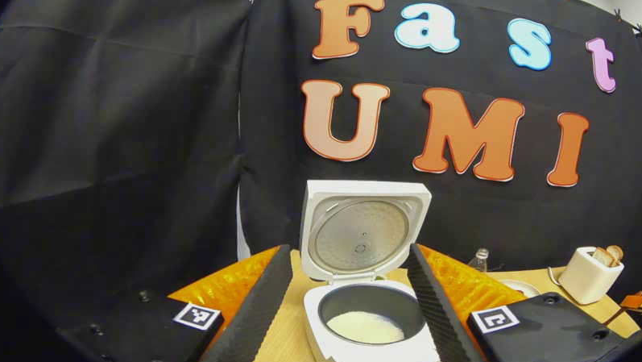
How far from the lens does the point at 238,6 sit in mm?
787

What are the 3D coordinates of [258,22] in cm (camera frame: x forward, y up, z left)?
(85.8, 72.2, 28.2)

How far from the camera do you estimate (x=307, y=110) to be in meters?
0.889

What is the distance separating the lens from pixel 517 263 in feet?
2.432

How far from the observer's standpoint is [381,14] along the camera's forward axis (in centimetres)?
72.1

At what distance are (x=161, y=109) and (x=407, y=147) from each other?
0.797 meters

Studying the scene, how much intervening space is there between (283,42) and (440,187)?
0.852 meters

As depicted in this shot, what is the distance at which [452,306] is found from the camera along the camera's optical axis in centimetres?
8.3

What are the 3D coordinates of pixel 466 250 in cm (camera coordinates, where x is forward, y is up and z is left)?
(80.4, -30.8, -51.5)

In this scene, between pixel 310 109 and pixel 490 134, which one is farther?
pixel 310 109

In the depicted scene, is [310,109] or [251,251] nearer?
[310,109]

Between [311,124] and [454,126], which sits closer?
[454,126]

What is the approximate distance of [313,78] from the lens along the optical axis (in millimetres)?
854

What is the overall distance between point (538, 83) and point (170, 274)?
4.909ft

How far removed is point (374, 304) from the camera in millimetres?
505

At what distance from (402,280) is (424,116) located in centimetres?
60.7

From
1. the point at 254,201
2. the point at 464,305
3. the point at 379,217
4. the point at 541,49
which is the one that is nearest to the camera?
the point at 464,305

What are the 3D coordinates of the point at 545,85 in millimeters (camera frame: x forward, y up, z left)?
(581, 345, -779)

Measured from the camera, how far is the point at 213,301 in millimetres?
95

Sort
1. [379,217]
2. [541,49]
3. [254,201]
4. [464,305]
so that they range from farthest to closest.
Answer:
1. [254,201]
2. [541,49]
3. [379,217]
4. [464,305]

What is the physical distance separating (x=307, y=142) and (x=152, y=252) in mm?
708

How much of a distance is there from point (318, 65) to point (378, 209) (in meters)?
0.666

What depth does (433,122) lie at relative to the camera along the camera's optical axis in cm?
74.9
